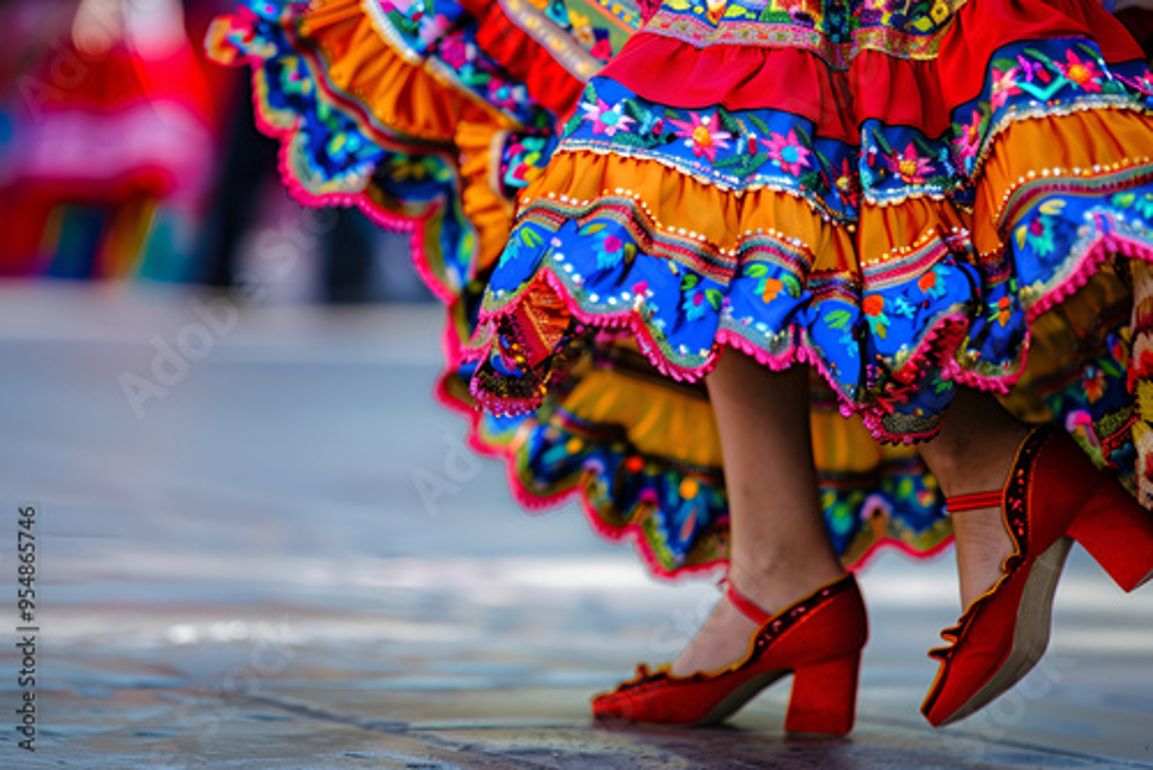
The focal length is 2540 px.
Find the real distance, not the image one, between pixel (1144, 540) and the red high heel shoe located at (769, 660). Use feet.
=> 1.0 ft or so.
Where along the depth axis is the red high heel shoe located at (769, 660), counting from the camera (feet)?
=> About 6.7 ft from the camera.
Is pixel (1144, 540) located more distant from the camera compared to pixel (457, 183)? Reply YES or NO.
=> NO.
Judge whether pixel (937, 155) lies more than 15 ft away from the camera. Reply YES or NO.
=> NO.
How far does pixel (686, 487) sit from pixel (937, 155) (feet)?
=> ~1.8 ft
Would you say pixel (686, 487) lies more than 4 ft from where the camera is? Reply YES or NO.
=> YES.
